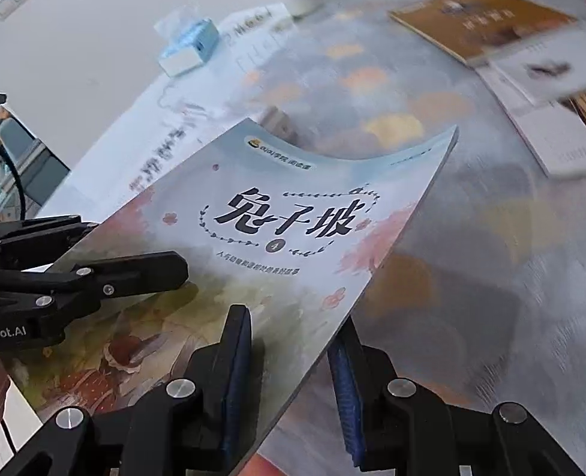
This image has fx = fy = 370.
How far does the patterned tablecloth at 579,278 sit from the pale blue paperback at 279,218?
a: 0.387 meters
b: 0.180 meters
b
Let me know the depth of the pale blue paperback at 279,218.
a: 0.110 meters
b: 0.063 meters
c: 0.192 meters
c
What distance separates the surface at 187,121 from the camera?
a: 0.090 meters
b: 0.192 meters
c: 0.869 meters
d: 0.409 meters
d
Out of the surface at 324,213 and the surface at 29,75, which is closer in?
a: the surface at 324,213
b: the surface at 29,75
a
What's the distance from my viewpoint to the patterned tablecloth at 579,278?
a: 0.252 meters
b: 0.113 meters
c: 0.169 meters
c
